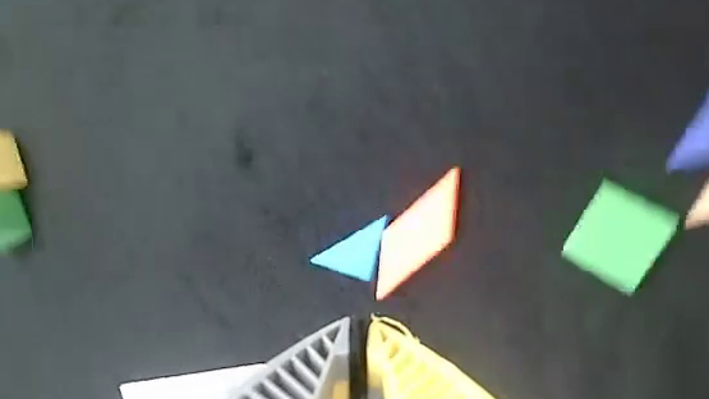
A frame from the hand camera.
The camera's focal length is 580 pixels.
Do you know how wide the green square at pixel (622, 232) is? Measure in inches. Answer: Roughly 1.4 inches.
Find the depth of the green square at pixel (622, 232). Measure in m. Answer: Estimated at 0.251 meters.
